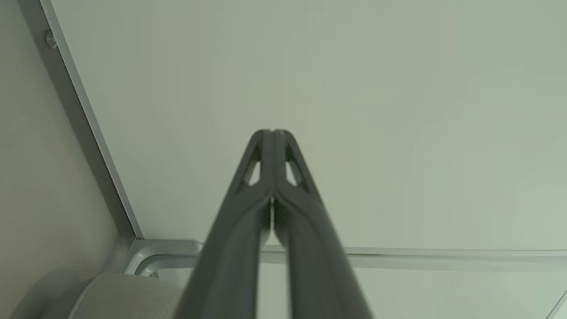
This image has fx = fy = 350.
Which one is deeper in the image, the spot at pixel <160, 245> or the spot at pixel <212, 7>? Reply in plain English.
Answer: It's the spot at pixel <160, 245>.
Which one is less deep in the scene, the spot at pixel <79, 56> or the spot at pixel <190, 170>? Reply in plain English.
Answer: That's the spot at pixel <79, 56>.
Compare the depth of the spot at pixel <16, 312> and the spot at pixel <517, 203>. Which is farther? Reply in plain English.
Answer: My answer is the spot at pixel <517, 203>.
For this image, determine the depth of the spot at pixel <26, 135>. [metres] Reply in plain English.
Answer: Roughly 0.60 metres from the viewpoint.
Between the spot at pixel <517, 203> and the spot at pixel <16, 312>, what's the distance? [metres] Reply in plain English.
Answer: Approximately 0.97 metres.
